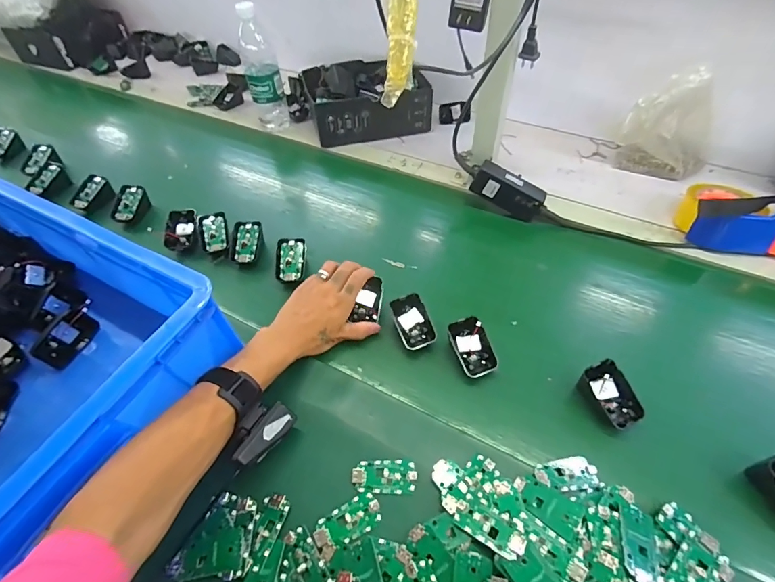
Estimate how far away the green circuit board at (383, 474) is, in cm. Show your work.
Edges: (350, 477), (417, 477)
True span ≈ 6.8 cm
Apparent span = 417 - 350 = 67 px
Focal length ≈ 400 px
Distance from the camera = focal length × true span / apparent span = 400 × 6.8 / 67 = 40.6 cm
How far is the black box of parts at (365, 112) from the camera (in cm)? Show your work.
Edges: (309, 109), (432, 89)
True span ≈ 26.6 cm
Apparent span = √((432 - 309)² + (109 - 89)²) = 125 px
Distance from the camera = focal length × true span / apparent span = 400 × 26.6 / 125 = 85.1 cm
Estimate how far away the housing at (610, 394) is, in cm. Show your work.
Edges: (589, 366), (632, 423)
True span ≈ 7.9 cm
Apparent span = √((632 - 589)² + (423 - 366)²) = 71 px
Distance from the camera = focal length × true span / apparent span = 400 × 7.9 / 71 = 44.5 cm
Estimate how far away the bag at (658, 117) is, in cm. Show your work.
Edges: (675, 74), (675, 180)
True span ≈ 18.2 cm
Apparent span = 180 - 74 = 106 px
Distance from the camera = focal length × true span / apparent span = 400 × 18.2 / 106 = 68.7 cm
